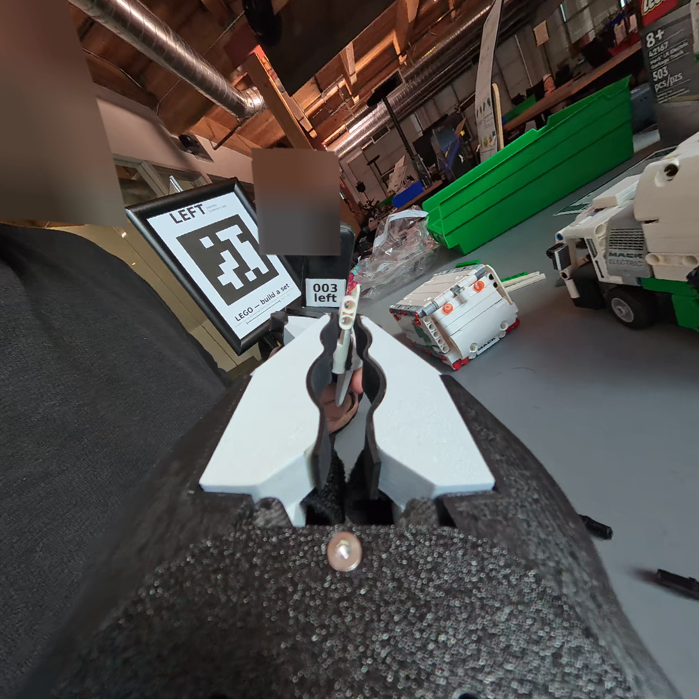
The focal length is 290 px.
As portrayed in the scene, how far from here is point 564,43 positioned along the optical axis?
463.3cm

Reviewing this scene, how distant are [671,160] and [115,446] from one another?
0.352 m

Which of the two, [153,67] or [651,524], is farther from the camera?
[153,67]

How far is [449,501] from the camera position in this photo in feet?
0.199

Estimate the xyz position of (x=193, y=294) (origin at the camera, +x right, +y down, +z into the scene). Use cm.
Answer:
(-29.0, -10.2, 54.4)

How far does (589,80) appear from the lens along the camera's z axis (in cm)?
220.9

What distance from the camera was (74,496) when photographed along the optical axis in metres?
0.176

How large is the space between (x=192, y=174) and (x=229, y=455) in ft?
14.303

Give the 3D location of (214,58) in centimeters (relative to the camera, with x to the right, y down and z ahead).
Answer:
(-147.0, -316.3, 318.7)

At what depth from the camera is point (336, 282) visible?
0.945ft

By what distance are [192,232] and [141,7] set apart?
264.3 cm

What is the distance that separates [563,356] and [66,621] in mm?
321

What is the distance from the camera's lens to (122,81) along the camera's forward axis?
301.6 cm

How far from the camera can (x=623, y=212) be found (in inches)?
6.52

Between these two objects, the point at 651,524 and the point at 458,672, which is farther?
the point at 651,524

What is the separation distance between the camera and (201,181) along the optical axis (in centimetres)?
367.4

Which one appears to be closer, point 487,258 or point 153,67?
point 487,258

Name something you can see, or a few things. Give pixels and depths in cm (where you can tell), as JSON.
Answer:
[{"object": "clear plastic bag", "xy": [397, 245]}, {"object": "black pin", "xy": [673, 582], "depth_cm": 9.7}, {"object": "green bin", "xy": [529, 189], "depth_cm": 46.0}]
